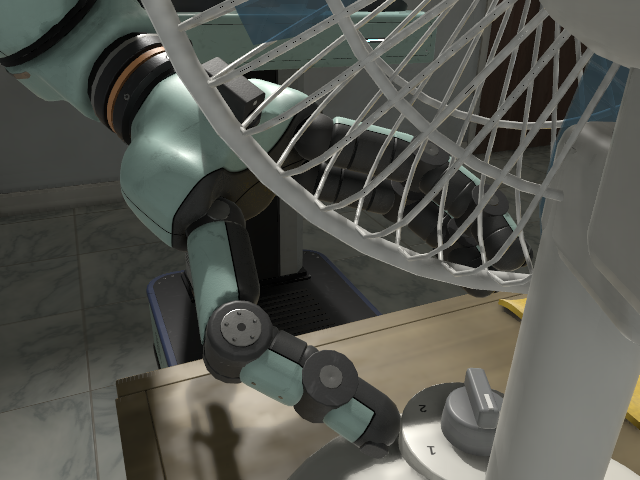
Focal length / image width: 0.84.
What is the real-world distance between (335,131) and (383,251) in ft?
0.38

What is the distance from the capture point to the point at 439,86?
2.96 m

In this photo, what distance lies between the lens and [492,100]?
314.7 centimetres

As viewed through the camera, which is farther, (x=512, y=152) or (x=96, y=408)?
(x=512, y=152)

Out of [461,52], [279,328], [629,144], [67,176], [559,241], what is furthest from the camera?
[461,52]

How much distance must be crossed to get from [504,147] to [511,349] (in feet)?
10.47

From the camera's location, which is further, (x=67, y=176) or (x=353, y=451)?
(x=67, y=176)

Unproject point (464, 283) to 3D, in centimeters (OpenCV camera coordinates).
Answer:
(5.0, 1.5, 18.8)

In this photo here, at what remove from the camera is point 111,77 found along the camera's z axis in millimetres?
272

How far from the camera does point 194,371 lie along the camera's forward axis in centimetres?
35.1

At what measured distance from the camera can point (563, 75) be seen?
3291mm

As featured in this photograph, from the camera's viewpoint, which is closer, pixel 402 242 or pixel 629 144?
pixel 629 144

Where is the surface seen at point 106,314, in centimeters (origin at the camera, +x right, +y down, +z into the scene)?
(-66.1, 23.1, 166.9)

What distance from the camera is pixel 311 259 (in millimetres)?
1471

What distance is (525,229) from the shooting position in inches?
90.94

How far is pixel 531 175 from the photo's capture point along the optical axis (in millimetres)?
2957

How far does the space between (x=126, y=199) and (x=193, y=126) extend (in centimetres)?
4.9

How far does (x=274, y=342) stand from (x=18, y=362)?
149.8cm

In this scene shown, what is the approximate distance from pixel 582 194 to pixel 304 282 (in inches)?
49.08

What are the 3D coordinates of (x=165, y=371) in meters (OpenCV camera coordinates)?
(-0.100, 0.085, 0.350)

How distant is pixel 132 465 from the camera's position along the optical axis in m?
0.28

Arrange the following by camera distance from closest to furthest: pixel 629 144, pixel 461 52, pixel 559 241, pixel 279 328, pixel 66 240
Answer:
1. pixel 629 144
2. pixel 559 241
3. pixel 279 328
4. pixel 66 240
5. pixel 461 52

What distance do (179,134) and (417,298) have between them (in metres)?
1.61
